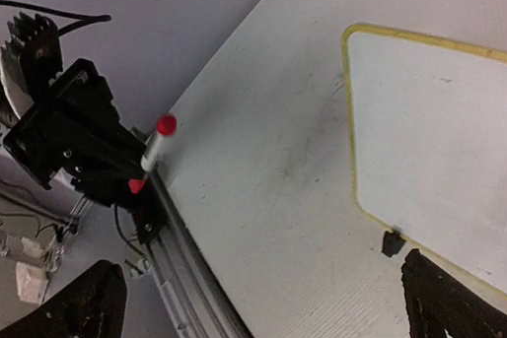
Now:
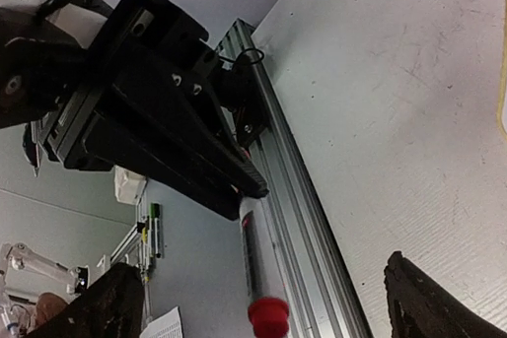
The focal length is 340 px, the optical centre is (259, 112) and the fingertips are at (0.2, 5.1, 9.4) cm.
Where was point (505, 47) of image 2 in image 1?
[352, 150]
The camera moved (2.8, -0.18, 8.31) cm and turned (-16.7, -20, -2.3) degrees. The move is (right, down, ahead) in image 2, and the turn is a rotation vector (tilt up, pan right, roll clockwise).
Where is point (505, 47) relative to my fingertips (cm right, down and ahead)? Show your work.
Match in image 1: (352, 150)
Lens distortion: too large to triangulate
Depth ≈ 18.5 cm
Right of the camera ≈ 16.5 cm
Down from the camera ≈ -4.4 cm
Offset = (right, down, depth) - fingertips = (16.5, -4.4, 18.5) - (0.2, 5.1, 9.4) = (16.3, -9.5, 9.1) cm
Between the fingers? no
